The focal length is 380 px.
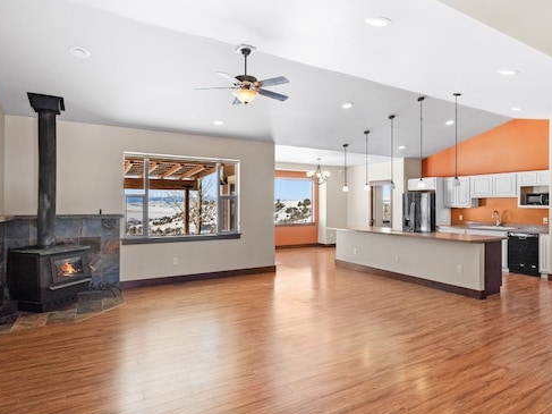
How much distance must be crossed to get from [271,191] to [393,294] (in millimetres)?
3263

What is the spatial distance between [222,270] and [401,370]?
4661 mm

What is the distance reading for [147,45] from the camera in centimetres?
422

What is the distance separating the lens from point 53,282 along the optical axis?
5093mm

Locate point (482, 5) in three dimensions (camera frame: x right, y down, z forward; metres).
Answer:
(1.41, -1.37, 2.52)

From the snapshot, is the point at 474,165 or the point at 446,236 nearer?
the point at 446,236

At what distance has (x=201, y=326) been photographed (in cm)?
433

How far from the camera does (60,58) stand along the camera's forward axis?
4.33 m

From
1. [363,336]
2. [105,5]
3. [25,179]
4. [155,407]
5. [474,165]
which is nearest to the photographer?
[155,407]

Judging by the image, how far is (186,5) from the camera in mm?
2956

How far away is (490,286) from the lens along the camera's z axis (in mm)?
5408

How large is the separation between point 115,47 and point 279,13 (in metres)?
2.17

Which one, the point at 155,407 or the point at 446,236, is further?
the point at 446,236

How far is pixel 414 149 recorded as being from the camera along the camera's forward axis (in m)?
8.90

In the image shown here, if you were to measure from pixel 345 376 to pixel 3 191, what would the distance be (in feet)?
17.8

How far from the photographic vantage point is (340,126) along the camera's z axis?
7127 mm

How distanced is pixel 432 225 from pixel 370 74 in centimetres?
545

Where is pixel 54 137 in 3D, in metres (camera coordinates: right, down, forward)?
(-2.94, -0.92, 5.30)

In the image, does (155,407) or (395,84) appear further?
(395,84)

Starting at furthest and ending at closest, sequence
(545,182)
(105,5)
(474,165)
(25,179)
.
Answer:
(474,165) > (545,182) > (25,179) > (105,5)

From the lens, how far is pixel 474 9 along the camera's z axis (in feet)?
8.39

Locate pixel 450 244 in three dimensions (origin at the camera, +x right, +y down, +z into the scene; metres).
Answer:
(2.77, 0.59, 5.81)

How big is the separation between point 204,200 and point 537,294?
6083 mm
